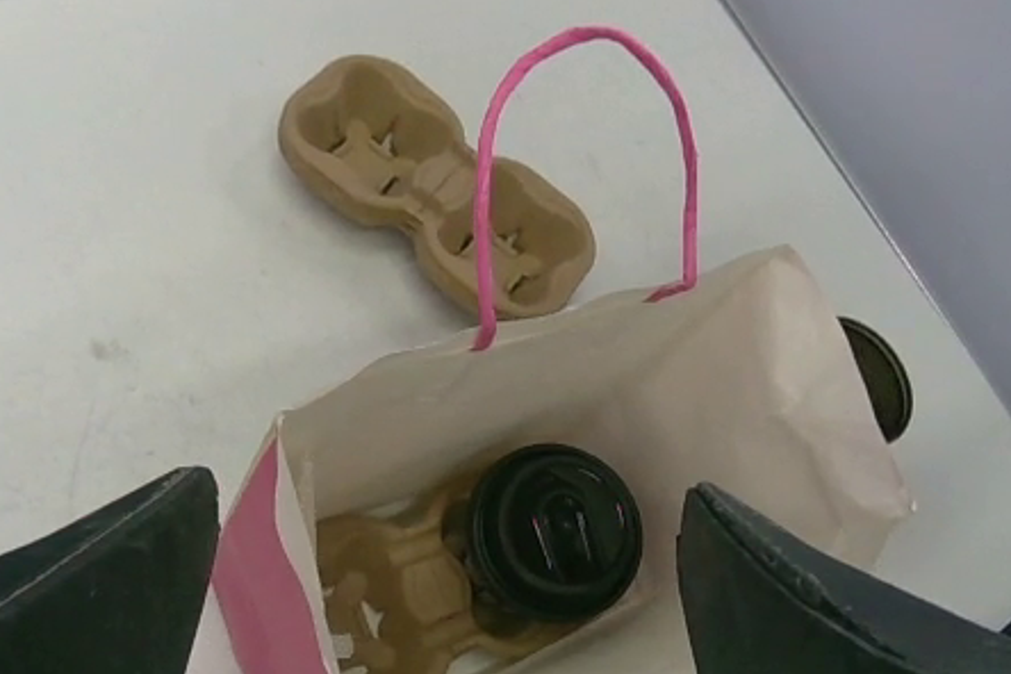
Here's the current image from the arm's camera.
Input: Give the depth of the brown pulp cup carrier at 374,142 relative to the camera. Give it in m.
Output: 0.606 meters.
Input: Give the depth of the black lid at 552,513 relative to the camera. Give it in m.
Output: 0.433 meters.
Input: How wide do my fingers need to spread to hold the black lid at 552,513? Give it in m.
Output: 0.083 meters.
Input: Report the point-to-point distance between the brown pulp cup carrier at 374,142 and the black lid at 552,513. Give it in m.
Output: 0.304 meters.
